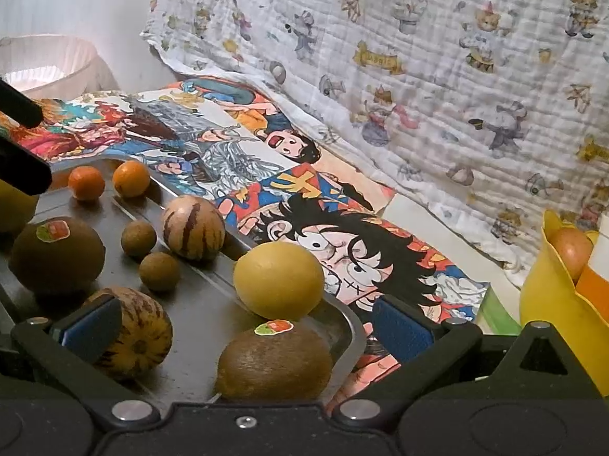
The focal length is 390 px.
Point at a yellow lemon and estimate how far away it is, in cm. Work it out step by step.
Position in the image: (277, 280)
Endpoints: (232, 276), (325, 283)
Size in pixels = sqrt((325 - 232)**2 + (283 - 276)**2) = 93 px
Actual size ~ 6.4 cm
Distance = focal length * actual size / size in pixels = 390 * 6.4 / 93 = 26.8 cm
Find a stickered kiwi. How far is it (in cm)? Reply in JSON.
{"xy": [275, 358], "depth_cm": 19.3}
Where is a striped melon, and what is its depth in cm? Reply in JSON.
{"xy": [139, 340], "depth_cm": 18.4}
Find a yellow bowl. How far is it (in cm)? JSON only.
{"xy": [555, 304], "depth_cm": 24.9}
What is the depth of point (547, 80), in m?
0.321
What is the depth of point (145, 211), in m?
0.340
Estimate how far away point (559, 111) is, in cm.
32.1
